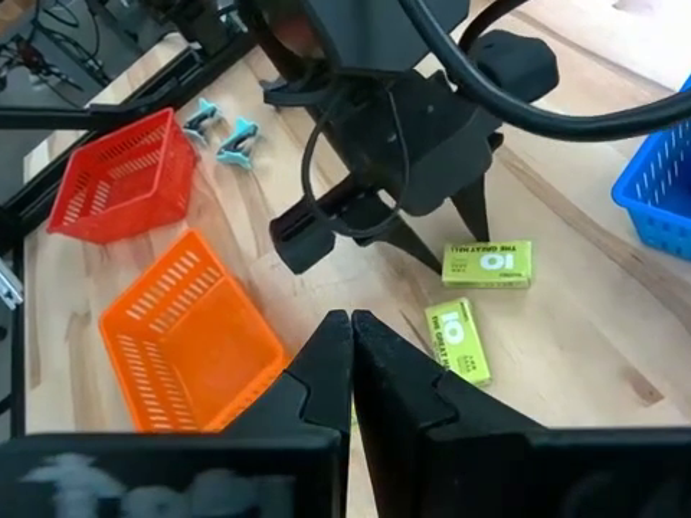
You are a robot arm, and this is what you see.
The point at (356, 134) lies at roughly 9.6 in from the camera.
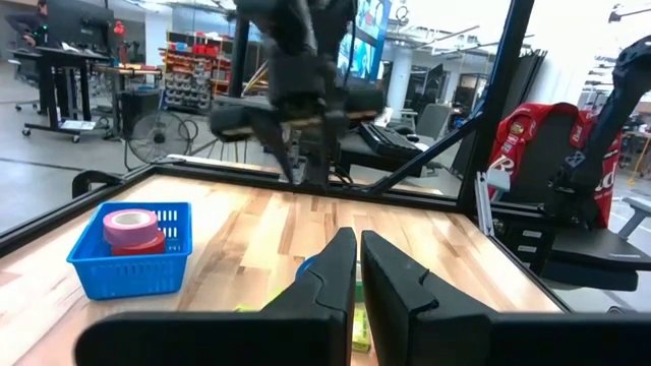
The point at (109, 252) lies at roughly 17.0 in from the camera.
